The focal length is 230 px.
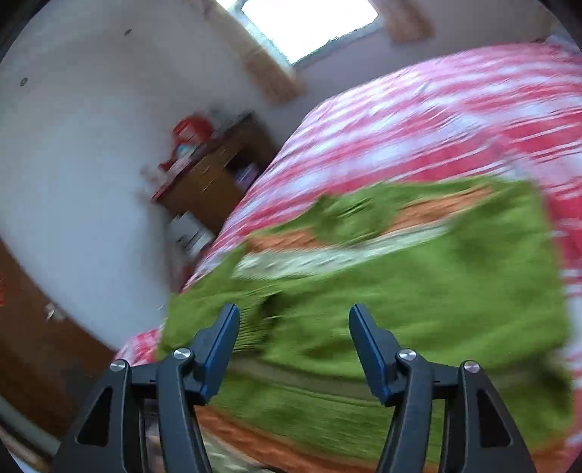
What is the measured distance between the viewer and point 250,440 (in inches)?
5.47

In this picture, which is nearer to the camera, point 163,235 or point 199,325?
point 199,325

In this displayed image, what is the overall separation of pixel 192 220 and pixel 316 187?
5.272 ft

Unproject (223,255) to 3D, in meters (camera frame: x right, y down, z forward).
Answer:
(-0.122, 0.034, 0.409)

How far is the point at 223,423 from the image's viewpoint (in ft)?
0.543

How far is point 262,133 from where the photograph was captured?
2177 mm

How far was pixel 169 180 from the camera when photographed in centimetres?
150.5

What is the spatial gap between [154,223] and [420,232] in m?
2.013

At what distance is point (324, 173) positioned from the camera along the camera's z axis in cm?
42.5

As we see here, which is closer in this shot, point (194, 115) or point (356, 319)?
point (356, 319)

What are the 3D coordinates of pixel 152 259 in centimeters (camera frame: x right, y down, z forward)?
(-114.1, 17.9, 166.6)

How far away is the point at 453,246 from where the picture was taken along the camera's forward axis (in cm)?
16.3

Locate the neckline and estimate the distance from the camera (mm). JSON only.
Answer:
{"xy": [351, 218], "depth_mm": 281}

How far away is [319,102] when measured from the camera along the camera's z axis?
1887 millimetres

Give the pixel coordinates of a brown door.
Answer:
[21, 328]

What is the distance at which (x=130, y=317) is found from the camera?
4.589ft

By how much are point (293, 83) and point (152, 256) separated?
189.1 centimetres

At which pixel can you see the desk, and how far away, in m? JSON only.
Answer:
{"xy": [211, 180], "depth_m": 1.616}

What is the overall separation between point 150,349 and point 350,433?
1.392 ft

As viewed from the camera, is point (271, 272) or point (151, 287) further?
point (151, 287)
